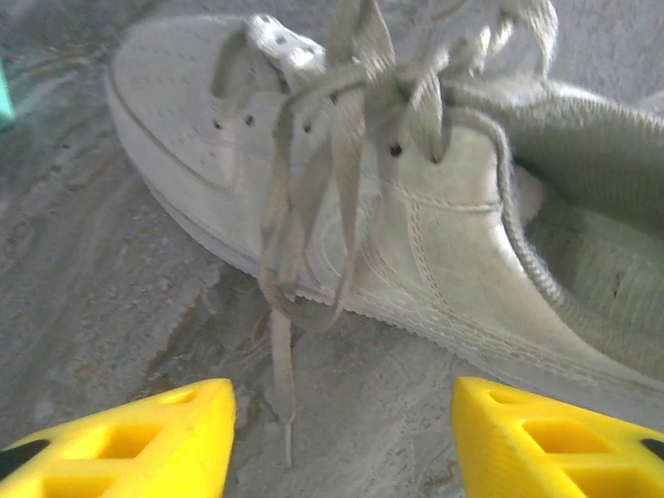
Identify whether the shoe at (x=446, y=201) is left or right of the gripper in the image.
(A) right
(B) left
(A) right
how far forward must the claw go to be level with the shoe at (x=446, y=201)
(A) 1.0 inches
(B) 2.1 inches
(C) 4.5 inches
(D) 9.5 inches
(A) 1.0 inches
